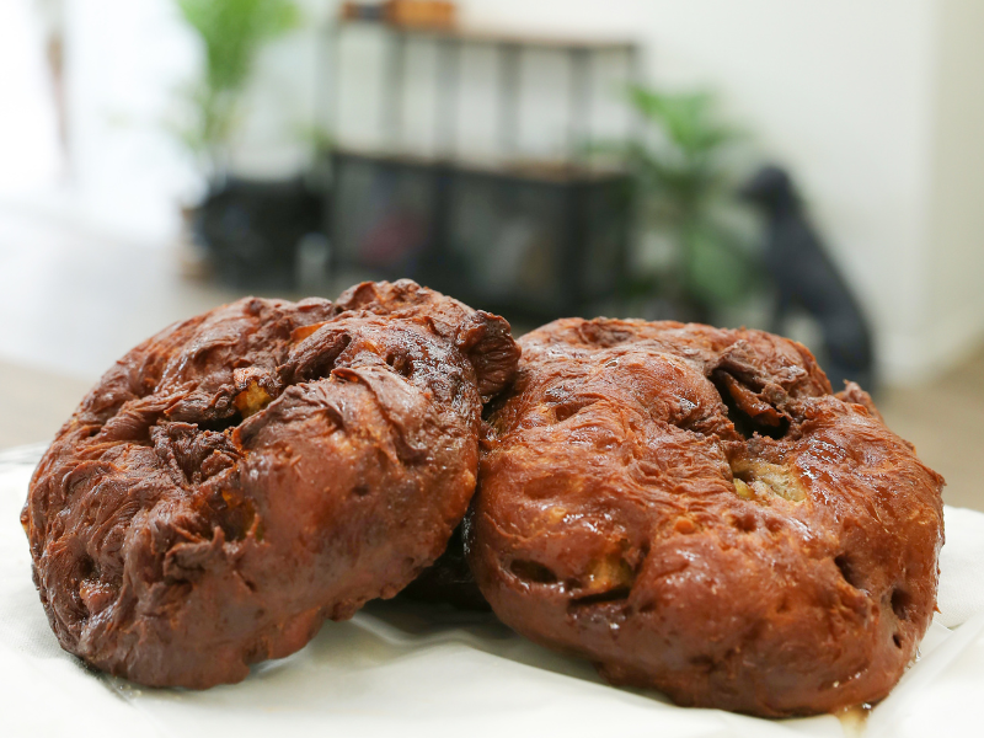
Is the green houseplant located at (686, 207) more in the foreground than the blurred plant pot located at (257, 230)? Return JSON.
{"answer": true}
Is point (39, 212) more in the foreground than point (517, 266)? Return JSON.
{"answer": false}
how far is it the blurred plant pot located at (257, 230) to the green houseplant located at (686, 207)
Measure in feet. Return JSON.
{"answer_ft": 4.2}
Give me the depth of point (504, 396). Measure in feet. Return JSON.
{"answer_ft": 5.6}
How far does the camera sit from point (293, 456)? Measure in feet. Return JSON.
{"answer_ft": 5.0}
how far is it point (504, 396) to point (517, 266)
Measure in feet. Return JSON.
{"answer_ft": 7.1}
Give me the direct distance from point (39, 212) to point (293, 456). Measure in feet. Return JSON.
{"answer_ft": 13.9}
